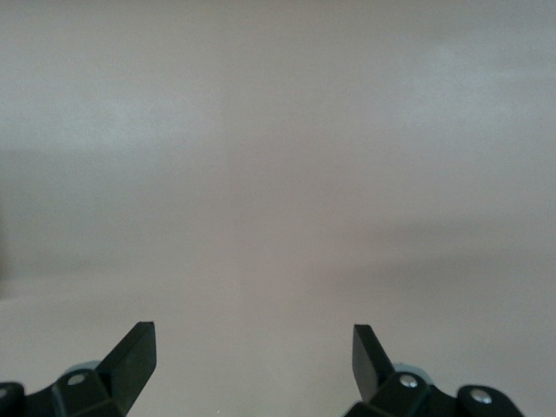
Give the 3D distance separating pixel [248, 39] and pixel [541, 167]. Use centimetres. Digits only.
53.3

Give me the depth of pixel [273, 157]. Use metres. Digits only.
0.556

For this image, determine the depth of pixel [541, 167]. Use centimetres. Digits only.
56.6

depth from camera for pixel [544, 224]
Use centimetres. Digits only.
58.2

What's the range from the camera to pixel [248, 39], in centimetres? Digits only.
52.7

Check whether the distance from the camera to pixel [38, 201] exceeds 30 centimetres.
Yes.

